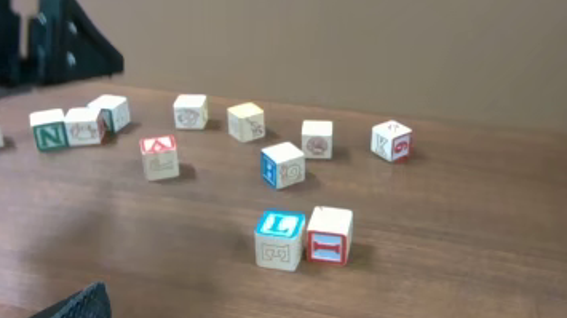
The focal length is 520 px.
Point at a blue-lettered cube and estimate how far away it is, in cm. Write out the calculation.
Pixel: (281, 160)
Opposite edges: (262, 171), (303, 158)
Size in pixels = √((303 − 262)² + (171 − 158)²) = 43 px
Real size ≈ 4.0 cm
Distance = focal length × real size / size in pixels = 520 × 4.0 / 43 = 48.4 cm
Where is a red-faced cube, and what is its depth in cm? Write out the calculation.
Pixel: (158, 146)
Opposite edges: (157, 138), (162, 178)
Size in pixels = √((162 − 157)² + (178 − 138)²) = 40 px
Real size ≈ 3.7 cm
Distance = focal length × real size / size in pixels = 520 × 3.7 / 40 = 48.1 cm
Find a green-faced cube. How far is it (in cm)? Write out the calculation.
Pixel: (43, 120)
Opposite edges: (45, 110), (52, 149)
Size in pixels = √((52 − 45)² + (149 − 110)²) = 40 px
Real size ≈ 4.0 cm
Distance = focal length × real size / size in pixels = 520 × 4.0 / 40 = 52.0 cm
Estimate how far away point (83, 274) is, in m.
0.365
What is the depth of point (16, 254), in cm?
37.9
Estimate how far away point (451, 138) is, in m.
0.587
